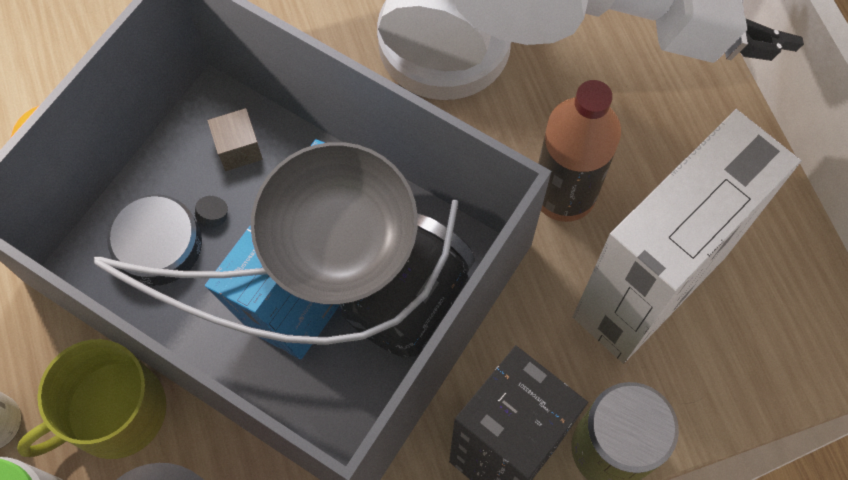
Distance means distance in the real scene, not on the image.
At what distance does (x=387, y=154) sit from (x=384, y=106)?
0.098m

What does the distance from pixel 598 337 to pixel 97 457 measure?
47.6cm

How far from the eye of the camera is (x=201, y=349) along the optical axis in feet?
3.124

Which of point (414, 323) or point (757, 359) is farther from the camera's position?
point (757, 359)

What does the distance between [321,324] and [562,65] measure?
0.384 meters

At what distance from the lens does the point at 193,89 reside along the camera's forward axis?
1.056 meters

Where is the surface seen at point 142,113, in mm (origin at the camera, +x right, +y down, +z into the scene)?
(-280, -126, 1000)

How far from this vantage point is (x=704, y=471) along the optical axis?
64.26 inches

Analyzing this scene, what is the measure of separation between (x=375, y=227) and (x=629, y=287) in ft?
0.728

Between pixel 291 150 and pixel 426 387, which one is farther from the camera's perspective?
pixel 291 150

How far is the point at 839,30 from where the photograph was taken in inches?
35.55

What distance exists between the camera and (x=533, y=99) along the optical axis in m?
1.053

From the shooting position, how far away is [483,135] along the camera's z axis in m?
0.848

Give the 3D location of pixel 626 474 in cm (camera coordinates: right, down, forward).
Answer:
(16.5, 19.1, 82.0)

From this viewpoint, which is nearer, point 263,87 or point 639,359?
point 639,359

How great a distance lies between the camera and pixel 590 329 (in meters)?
0.950

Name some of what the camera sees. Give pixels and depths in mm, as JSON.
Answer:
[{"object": "can", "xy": [155, 237], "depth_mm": 957}]

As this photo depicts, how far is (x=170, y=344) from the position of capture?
3.130 feet
